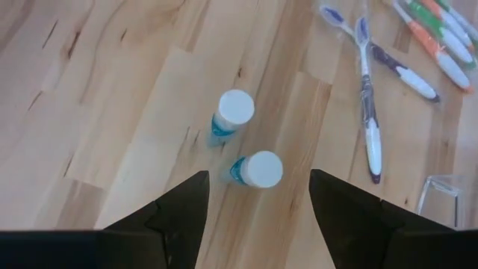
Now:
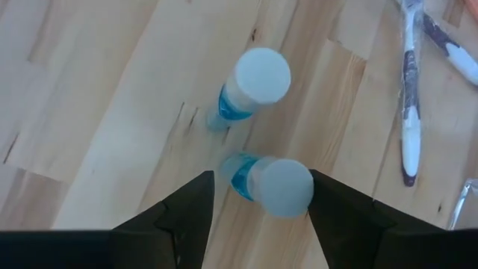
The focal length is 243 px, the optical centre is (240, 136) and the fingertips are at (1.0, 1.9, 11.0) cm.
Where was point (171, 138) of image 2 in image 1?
[181, 153]
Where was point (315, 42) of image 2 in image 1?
[288, 75]
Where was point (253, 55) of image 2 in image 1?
[228, 95]
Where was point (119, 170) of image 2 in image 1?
[143, 179]
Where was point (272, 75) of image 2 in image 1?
[242, 106]
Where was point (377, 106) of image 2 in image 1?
[343, 120]
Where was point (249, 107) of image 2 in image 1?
[231, 126]
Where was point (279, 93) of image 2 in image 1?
[248, 117]
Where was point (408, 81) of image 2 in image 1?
[366, 98]
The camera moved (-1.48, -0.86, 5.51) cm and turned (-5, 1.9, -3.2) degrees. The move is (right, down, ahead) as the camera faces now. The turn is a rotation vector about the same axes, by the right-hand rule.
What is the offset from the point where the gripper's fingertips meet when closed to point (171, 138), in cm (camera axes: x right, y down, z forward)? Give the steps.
Match in image 1: (181, 153)
Lens distortion: small
With the camera's turn undone = (181, 153) rotated by (5, -1.9, 3.2) degrees = (172, 128)
Shift in y = 128 − 138 = -10 px
Pixels from centre = 128 − 136 = -8 px
Depth = (focal length × move down − pixels from centre × move ahead) / shift = (243 × (-0.86) − (-8) × 5.51) / (-10) = (-208.98 − (-44.08)) / (-10) = -164.9 / (-10) = 16.5 cm
Right of the camera = (x − centre x) × depth / focal length = (171 − 240) × 16.5 / 243 = -4.7 cm
Down from the camera = (y − centre y) × depth / focal length = (138 − 136) × 16.5 / 243 = 0.1 cm
From the fingertips = (right, down, depth) − fingertips = (-4.7, 0.1, 16.5) − (1.0, 1.9, 11.0) = (-5.7, -1.8, 5.5) cm
If I closed now, would that point be between the fingertips? no
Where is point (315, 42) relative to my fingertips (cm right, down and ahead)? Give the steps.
Match in image 1: (288, 75)
Lens distortion: small
With the camera's turn undone = (288, 75) rotated by (5, -1.9, 3.2) degrees = (285, 55)
Shift in x = 285 − 315 = -30 px
Pixels from centre = 285 − 240 = 45 px
Depth = (focal length × move right − pixels from centre × move ahead) / shift = (243 × (-1.48) − 45 × 5.51) / (-30) = (-359.64 − 247.95) / (-30) = -607.59 / (-30) = 20.3 cm
Right of the camera = (x − centre x) × depth / focal length = (315 − 240) × 20.3 / 243 = 6.3 cm
Down from the camera = (y − centre y) × depth / focal length = (42 − 136) × 20.3 / 243 = -7.9 cm
From the fingertips = (right, down, depth) − fingertips = (6.3, -7.9, 20.3) − (1.0, 1.9, 11.0) = (5.3, -9.8, 9.3) cm
If I closed now, would that point be between the fingertips? no
